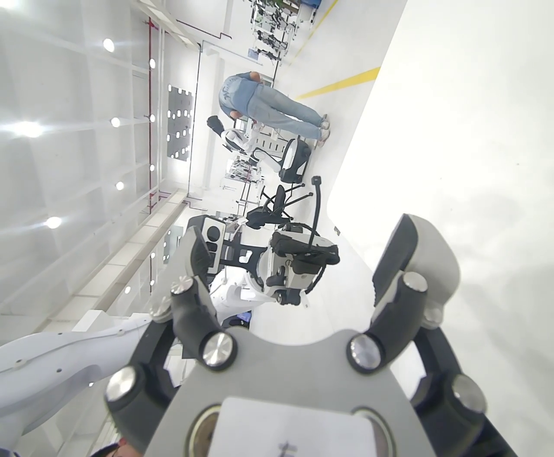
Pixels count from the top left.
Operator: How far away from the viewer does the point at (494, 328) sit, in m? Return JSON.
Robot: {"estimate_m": 0.190}
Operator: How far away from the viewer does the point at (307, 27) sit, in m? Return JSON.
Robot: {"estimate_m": 4.398}
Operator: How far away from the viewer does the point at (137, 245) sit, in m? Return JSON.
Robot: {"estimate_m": 5.355}
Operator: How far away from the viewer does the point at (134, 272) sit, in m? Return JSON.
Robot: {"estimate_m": 5.024}
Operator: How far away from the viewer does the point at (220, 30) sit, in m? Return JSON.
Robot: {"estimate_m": 5.359}
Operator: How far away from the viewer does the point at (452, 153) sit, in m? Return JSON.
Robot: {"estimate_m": 0.263}
